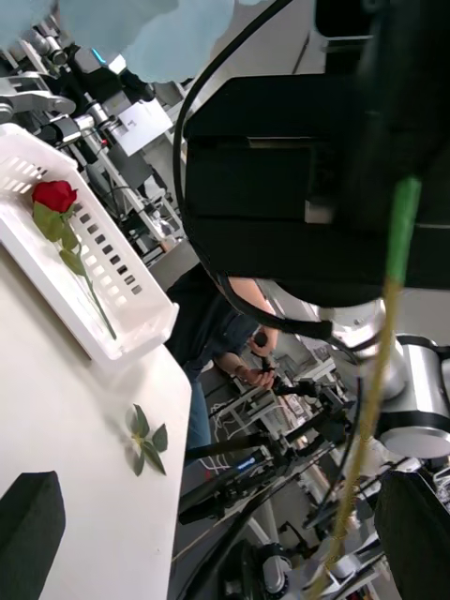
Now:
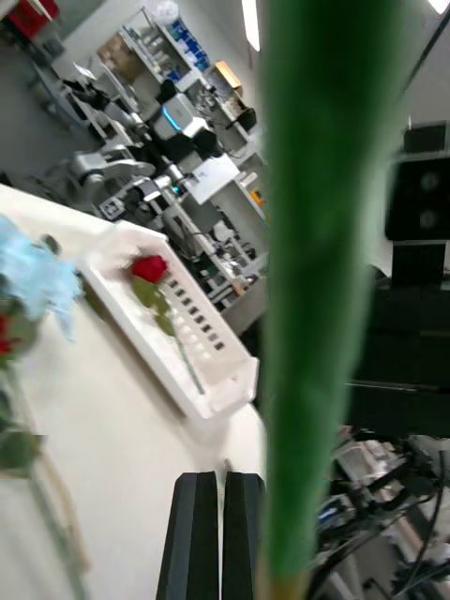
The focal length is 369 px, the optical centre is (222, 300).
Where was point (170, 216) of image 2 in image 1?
[96, 169]
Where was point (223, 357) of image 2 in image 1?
[140, 301]
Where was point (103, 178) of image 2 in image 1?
[12, 109]
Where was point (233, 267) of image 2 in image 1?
[163, 226]
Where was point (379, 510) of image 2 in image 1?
[295, 456]
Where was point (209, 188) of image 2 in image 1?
[139, 139]
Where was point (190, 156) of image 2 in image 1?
[117, 96]
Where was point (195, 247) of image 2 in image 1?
[123, 205]
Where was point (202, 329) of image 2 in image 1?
[118, 270]
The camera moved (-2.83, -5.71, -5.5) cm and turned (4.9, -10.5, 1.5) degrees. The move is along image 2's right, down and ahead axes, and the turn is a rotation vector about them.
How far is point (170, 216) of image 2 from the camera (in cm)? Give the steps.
Same point in image 1: (96, 169)
Lens distortion: small
Corrected for the turn = (96, 169) rotated by (-4.9, 10.5, -1.5) degrees = (167, 211)
Shift in y = 211 - 216 = -5 px, too small to triangulate
Depth by eye ≈ 377.7 cm
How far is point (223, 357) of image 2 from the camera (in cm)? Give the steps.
Same point in image 1: (140, 301)
Lens distortion: small
Corrected for the turn = (140, 301) rotated by (-4.9, 10.5, -1.5) degrees = (209, 334)
Shift in y = 334 - 357 = -23 px
Pixels from centre = 334 - 300 = 34 px
Depth = (focal length × move down - pixels from centre × move ahead) / shift = (369 × (-5.71) - 34 × (-5.5)) / (-23) = (-2106.99 - (-187)) / (-23) = -1919.99 / (-23) = 83.5 cm
